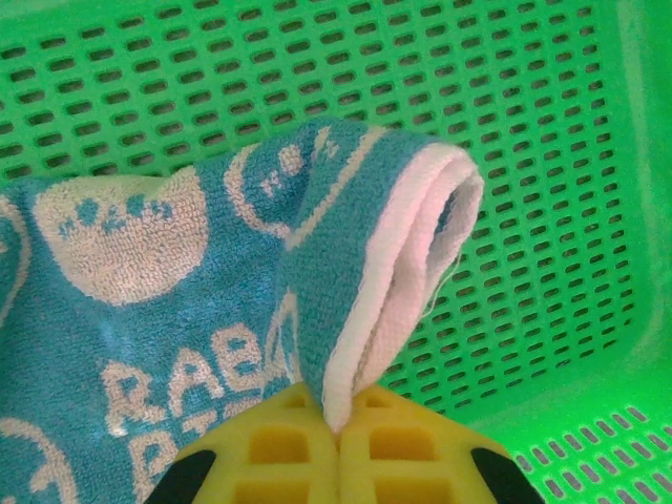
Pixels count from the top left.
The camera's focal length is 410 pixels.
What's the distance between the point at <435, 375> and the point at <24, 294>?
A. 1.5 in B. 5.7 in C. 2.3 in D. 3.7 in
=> B.
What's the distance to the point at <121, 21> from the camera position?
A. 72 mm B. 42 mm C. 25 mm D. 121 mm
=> D.
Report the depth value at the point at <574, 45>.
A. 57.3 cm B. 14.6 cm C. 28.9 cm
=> B.
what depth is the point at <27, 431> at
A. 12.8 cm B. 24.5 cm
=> A.
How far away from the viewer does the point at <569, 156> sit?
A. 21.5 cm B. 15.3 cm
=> B.
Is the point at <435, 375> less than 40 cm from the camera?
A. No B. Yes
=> B.
